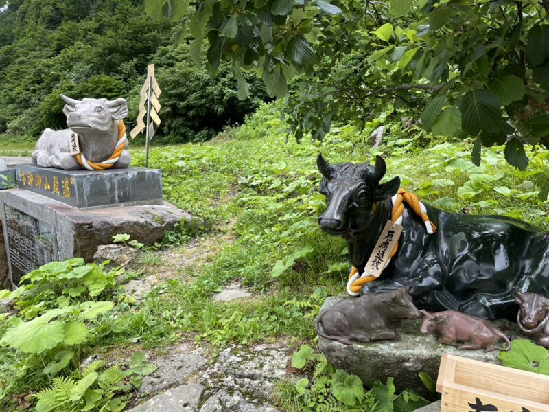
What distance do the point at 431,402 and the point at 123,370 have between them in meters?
2.10

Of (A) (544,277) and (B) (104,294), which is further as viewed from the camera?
(B) (104,294)

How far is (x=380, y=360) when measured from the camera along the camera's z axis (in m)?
2.03

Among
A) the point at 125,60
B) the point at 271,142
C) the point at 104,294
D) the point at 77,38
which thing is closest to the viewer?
the point at 104,294

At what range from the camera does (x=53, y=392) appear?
249 cm

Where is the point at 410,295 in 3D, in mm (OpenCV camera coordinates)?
(777, 510, 2180)

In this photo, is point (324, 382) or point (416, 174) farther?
point (416, 174)

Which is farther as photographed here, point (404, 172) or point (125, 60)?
point (125, 60)

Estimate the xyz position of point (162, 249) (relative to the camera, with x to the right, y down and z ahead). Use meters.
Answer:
(-1.62, 0.63, 5.52)

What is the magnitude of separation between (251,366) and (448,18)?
2341mm

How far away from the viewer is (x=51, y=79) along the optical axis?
26.0 metres

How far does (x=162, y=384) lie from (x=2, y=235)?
6660 mm

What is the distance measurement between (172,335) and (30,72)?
103 ft

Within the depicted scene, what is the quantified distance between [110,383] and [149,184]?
4260mm

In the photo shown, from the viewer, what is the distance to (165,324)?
3404 mm

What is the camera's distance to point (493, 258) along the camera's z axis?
222 centimetres

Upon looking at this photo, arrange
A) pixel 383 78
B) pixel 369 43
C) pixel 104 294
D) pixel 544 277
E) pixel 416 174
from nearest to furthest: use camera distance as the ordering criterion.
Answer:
pixel 544 277, pixel 369 43, pixel 383 78, pixel 104 294, pixel 416 174

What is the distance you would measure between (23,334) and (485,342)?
9.69 ft

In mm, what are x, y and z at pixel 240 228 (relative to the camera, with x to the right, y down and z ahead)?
(-505, 332, 5688)

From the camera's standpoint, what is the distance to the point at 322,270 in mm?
3730

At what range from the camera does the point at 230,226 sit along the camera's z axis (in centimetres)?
600

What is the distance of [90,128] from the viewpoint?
577cm

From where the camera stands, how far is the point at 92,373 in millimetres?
2594
